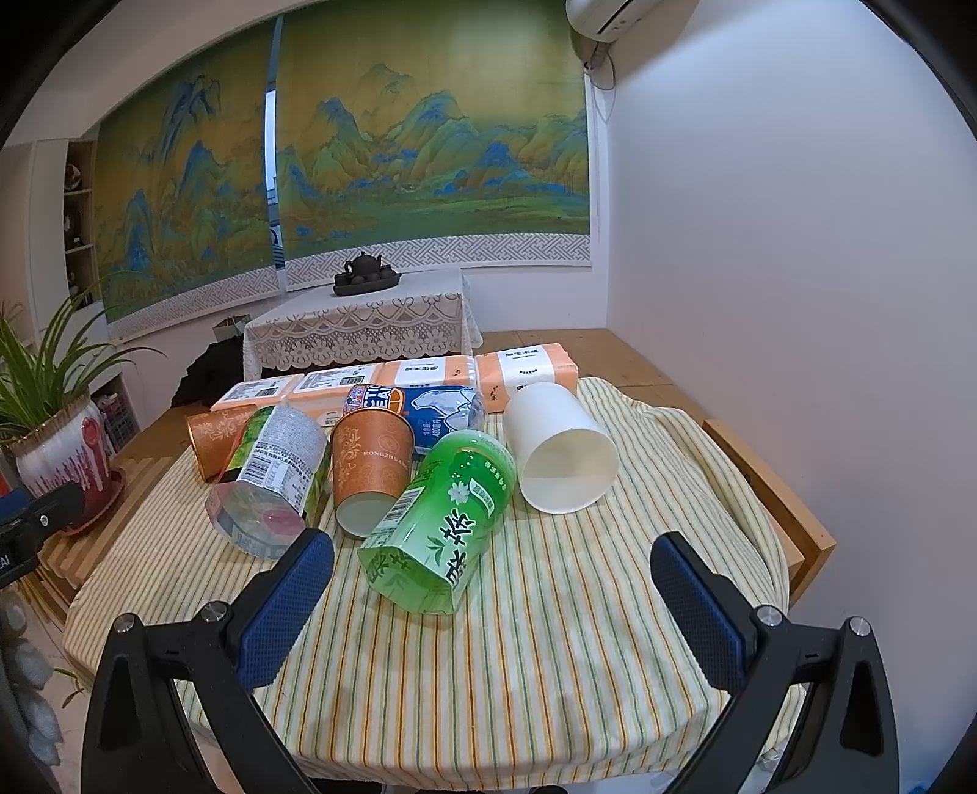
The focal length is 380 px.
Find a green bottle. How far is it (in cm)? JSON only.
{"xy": [442, 520], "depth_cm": 19.8}
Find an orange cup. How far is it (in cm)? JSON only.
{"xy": [369, 468], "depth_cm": 24.5}
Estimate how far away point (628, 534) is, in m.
0.250
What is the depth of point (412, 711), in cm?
14.8
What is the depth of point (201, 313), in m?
1.492
